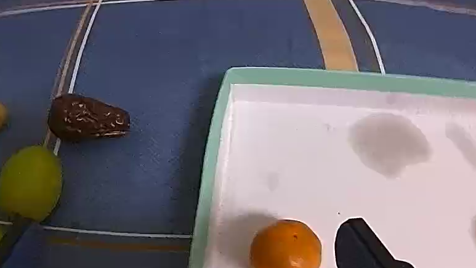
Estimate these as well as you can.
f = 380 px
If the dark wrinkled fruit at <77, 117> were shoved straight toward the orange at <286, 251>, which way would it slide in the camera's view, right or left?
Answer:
right
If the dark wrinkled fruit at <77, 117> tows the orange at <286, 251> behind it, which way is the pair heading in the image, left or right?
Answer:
left
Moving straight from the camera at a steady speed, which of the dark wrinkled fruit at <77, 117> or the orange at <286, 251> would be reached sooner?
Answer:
the orange
